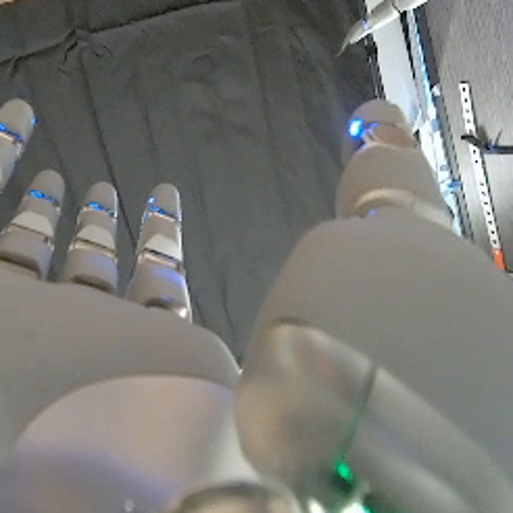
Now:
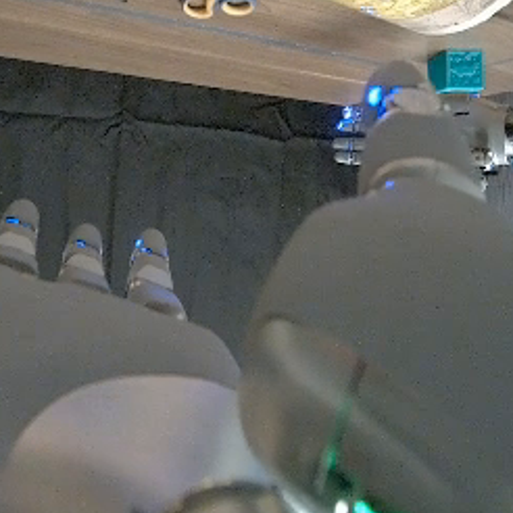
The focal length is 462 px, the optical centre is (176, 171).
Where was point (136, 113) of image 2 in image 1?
[88, 26]
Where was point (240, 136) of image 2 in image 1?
[199, 10]
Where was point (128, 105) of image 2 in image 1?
[77, 21]
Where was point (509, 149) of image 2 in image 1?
out of view
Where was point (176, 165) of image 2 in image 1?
[145, 64]
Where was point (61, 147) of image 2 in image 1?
[26, 89]
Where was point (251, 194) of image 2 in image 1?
[226, 65]
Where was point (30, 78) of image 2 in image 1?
out of view
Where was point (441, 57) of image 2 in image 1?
out of view
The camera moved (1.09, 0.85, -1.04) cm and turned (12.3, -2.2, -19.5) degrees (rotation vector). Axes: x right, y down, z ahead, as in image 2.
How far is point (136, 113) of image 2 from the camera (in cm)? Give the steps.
In image 1: (88, 26)
Lens distortion: small, but non-square pixels can throw off triangulation
Depth ≈ 93.6 cm
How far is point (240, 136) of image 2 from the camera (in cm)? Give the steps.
In image 1: (199, 10)
Lens distortion: small, but non-square pixels can throw off triangulation
Depth ≈ 104.5 cm
